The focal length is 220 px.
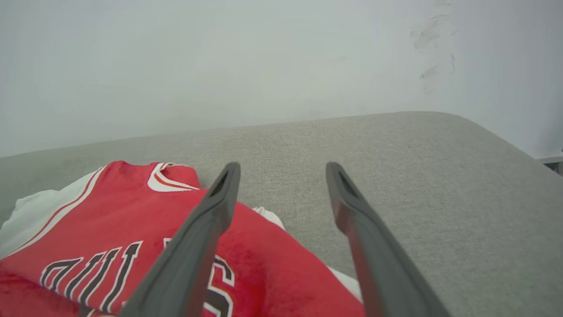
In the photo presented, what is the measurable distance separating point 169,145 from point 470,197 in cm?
41.0

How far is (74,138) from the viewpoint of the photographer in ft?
2.059

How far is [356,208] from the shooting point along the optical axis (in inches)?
3.11

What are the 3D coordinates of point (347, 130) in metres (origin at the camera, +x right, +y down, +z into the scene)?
(0.105, -0.040, 0.342)

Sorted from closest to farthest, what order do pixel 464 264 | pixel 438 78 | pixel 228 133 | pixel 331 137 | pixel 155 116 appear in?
pixel 464 264 → pixel 331 137 → pixel 228 133 → pixel 438 78 → pixel 155 116

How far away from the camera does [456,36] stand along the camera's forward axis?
463mm

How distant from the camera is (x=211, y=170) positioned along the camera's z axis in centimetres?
27.8

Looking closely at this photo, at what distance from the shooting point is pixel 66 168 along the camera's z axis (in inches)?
13.20

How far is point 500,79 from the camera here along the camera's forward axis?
0.507 meters

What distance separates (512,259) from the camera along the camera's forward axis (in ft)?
0.506

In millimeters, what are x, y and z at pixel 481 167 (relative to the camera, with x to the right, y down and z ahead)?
(233, 14, 241)

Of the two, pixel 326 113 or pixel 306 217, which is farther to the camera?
pixel 326 113

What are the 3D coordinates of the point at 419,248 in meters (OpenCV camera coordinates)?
(0.111, 0.074, 0.168)

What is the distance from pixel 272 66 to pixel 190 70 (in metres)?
0.200

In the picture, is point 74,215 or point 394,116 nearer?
point 74,215

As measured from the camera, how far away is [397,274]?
58 millimetres

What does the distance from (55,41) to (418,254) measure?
803 mm

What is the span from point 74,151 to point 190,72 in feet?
0.951

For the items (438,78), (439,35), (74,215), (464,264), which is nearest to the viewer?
(464,264)

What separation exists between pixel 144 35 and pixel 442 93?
729 mm

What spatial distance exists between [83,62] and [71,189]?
0.449 metres

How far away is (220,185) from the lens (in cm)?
9.2

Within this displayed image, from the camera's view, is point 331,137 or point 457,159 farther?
point 331,137
